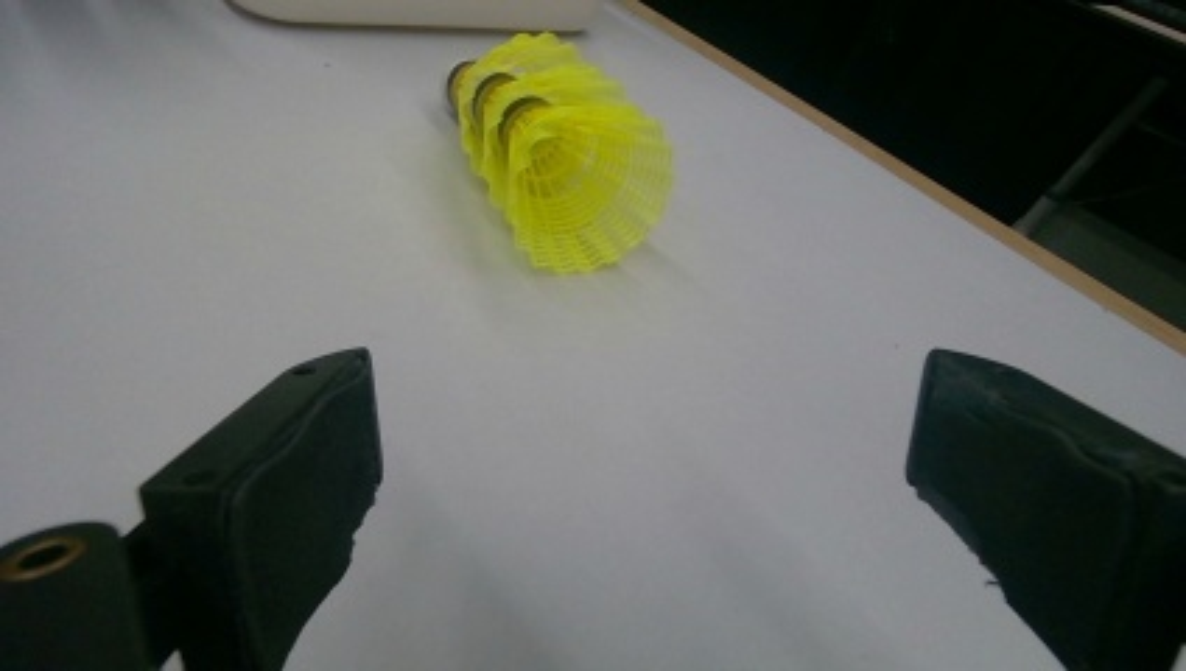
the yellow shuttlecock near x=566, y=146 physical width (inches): 2.5
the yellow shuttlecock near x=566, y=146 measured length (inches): 3.9
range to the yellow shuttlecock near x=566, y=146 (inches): 9.5
